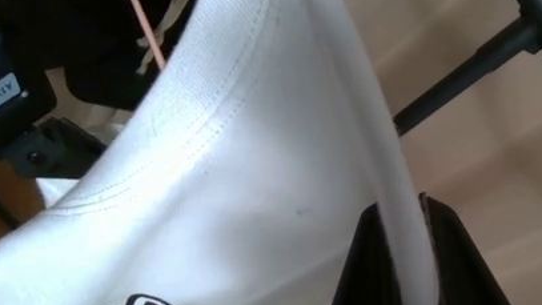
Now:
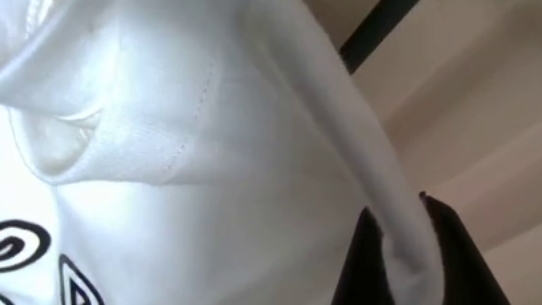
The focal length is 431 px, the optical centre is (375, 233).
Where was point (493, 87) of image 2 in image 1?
[484, 203]
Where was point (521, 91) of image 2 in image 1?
[507, 211]
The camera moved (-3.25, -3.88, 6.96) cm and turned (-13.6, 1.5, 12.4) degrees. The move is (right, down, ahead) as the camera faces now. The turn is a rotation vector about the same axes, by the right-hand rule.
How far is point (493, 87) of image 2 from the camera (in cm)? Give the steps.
In image 1: (484, 203)
Lens distortion: small
Without the rotation = (484, 203) rotated by (13.6, -1.5, -12.4) degrees = (457, 75)
Parallax in x = 457 − 493 = -36 px
Pixels from centre = 457 − 375 = 82 px
Depth = (focal length × move right − pixels from centre × move ahead) ÷ parallax = (431 × (-3.25) − 82 × 6.96) ÷ (-36) = (-1400.75 − 570.72) ÷ (-36) = -1971.47 ÷ (-36) = 54.8 cm
